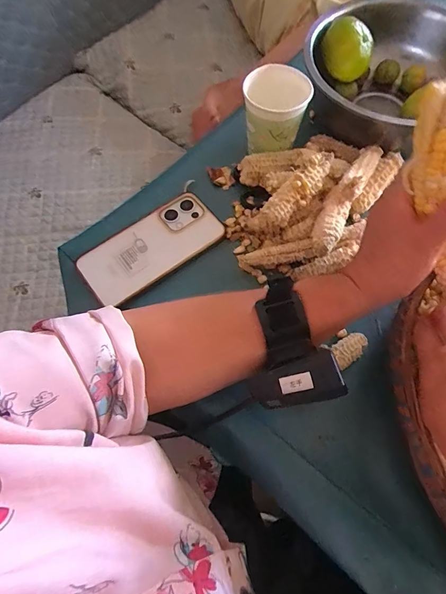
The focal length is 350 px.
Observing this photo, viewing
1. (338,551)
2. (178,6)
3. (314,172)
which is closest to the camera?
(338,551)

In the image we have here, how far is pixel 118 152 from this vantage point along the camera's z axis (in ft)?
2.717

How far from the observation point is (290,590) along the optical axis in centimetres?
43.8

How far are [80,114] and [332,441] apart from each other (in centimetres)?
90.1

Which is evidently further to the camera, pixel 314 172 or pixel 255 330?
pixel 314 172

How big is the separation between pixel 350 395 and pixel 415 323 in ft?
0.269

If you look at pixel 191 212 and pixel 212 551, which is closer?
pixel 212 551

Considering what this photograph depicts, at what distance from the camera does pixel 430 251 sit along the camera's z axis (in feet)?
0.801

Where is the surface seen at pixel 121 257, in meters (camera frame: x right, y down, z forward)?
(-0.110, -0.043, 0.381)

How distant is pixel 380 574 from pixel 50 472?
10.55 inches

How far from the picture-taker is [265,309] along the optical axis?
27.8 cm

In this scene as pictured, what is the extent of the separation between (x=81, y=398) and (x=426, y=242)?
0.259 metres

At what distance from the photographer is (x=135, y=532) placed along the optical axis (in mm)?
229

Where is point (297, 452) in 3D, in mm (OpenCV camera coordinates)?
(66, 138, 313)

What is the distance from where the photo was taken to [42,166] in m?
0.843

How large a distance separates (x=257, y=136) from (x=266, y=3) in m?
0.667

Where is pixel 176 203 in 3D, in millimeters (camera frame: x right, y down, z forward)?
(-53, -107, 405)

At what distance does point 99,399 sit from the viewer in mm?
246

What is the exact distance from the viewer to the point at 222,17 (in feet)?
2.603

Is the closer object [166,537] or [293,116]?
[166,537]

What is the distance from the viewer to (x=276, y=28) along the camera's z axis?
35.67 inches

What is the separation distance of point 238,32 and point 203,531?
1012 millimetres

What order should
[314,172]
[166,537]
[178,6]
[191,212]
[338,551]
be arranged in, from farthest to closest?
1. [178,6]
2. [191,212]
3. [314,172]
4. [338,551]
5. [166,537]
